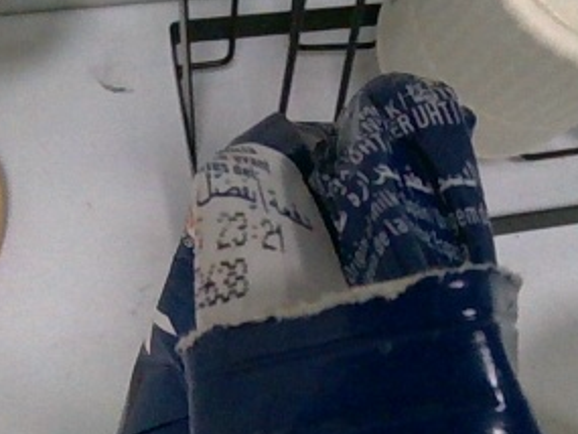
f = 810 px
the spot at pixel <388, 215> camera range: 63 mm.
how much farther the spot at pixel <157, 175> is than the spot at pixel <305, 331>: 280 mm.
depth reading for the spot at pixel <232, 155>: 71 mm.
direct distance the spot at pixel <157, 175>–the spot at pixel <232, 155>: 270 mm.
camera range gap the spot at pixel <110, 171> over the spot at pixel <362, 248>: 273 mm.
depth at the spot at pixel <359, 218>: 64 mm.
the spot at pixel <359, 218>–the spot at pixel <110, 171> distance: 283 mm.
